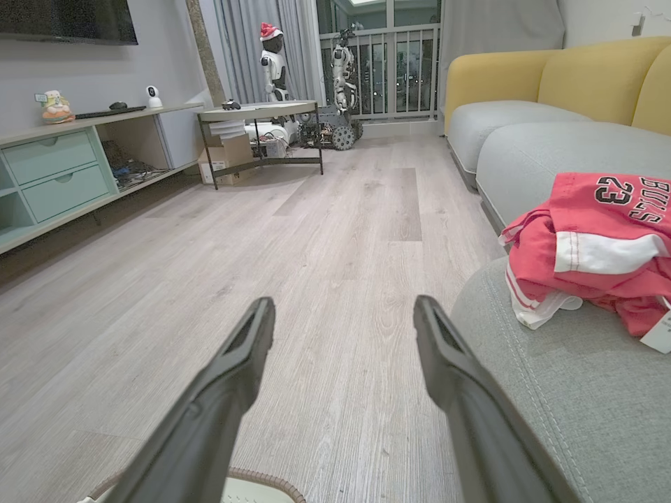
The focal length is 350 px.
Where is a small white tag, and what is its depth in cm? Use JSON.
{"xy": [666, 334], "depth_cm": 29.3}
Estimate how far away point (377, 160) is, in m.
2.76
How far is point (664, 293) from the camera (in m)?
0.29
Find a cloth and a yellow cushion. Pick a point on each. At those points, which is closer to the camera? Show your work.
Cloth: at (635, 239), depth ≈ 30.5 cm
Yellow cushion: at (591, 81), depth ≈ 175.8 cm
Compare the depths: 30.5 < 175.8
Closer to the camera: cloth
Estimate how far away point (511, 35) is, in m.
2.99
